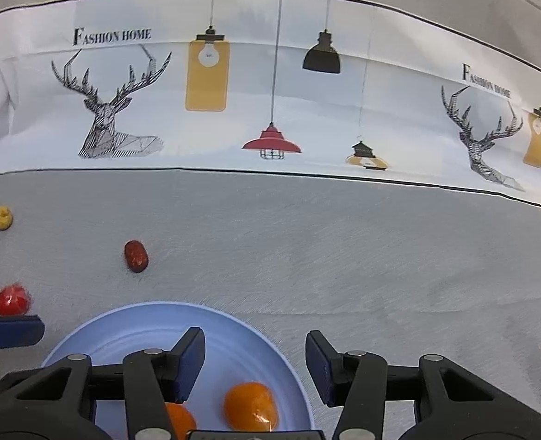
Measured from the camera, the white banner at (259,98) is 50.4 centimeters away.
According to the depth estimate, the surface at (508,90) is 49.1 centimeters from the camera.
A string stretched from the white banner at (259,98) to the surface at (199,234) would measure 25.7 centimeters.
